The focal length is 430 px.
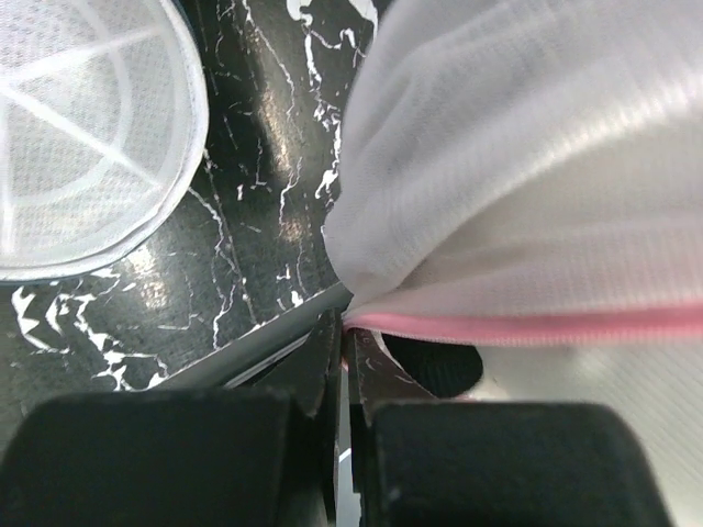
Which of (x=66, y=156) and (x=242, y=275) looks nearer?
(x=66, y=156)

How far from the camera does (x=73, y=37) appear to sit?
16.4 cm

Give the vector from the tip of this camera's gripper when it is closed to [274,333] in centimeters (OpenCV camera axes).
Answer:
(-5.3, 2.6, 14.9)

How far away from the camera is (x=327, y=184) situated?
11.06 inches

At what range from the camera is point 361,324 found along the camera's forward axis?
122mm

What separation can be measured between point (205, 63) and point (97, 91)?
2.22 inches

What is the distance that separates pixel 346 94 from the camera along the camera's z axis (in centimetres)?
26.8

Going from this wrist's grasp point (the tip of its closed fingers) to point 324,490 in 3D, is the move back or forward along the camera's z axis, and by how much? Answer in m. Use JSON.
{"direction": "back", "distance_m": 0.083}

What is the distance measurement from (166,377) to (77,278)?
7.9 cm

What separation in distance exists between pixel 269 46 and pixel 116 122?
0.091m

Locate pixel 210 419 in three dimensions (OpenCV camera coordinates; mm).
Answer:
(-11, 12, 33)

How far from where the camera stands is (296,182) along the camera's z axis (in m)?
0.265

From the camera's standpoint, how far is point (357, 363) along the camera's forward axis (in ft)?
0.313

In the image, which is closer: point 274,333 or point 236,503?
point 236,503

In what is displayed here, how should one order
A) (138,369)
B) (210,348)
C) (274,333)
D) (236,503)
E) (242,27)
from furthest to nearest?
(274,333), (210,348), (138,369), (242,27), (236,503)

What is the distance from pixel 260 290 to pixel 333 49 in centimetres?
15.3

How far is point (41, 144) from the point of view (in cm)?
16.7

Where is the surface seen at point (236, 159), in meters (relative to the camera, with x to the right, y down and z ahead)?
(-0.064, -0.060, 0.236)

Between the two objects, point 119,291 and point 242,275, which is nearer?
point 119,291

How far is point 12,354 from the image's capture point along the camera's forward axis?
19.6 centimetres

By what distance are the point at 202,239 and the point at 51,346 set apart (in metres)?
0.089

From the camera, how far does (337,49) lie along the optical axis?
0.834 ft

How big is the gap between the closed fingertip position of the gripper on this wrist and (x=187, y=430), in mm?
118

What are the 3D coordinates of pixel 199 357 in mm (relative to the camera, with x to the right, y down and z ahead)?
(-94, 55, 260)

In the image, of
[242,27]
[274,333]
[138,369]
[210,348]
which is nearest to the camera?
[242,27]

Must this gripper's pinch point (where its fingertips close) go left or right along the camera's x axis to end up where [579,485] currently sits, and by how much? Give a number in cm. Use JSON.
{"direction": "right", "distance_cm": 1.8}

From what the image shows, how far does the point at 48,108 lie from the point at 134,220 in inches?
2.26
